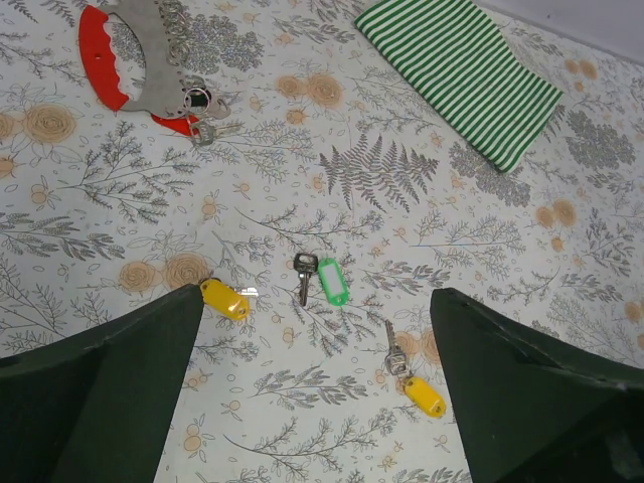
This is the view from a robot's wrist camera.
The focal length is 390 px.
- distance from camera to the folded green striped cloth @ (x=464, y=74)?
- About 53.5 cm.
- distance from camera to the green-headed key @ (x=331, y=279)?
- About 38.9 cm.
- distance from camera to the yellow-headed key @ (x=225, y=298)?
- About 34.9 cm.
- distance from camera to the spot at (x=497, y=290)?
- About 45.9 cm.
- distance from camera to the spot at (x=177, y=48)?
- About 41.0 cm.
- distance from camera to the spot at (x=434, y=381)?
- About 39.9 cm.
